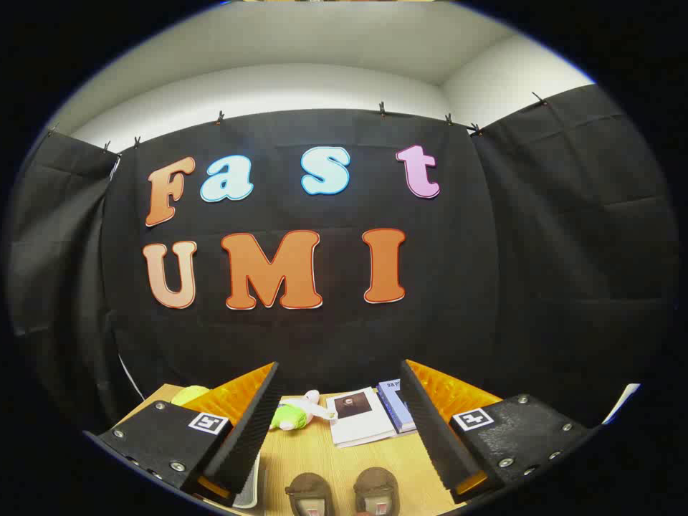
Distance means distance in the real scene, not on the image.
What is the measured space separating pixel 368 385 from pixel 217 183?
1.11 metres

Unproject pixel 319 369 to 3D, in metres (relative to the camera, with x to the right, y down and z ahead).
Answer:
(-0.093, 0.480, 0.790)

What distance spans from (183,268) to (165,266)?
3.89 inches

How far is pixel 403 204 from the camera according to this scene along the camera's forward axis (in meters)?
0.88

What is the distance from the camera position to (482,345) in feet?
2.84

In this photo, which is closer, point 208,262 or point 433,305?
point 208,262

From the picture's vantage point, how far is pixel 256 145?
0.82 meters

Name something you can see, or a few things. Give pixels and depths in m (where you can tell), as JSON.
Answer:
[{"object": "tabletop", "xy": [335, 451]}, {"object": "plush toy", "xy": [299, 412], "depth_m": 0.486}]

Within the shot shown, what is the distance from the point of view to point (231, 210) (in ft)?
2.62

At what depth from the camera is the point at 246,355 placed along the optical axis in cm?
76.4

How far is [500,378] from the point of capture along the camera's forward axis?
0.78 metres

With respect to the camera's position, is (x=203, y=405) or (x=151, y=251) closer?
(x=203, y=405)

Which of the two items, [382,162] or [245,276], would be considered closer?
[245,276]

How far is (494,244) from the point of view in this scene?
91.2 centimetres

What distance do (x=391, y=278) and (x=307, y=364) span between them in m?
0.49

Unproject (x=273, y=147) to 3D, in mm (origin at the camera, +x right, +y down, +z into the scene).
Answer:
(-285, -518, 832)

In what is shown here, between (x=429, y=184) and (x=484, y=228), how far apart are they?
337mm

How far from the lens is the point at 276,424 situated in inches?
17.24
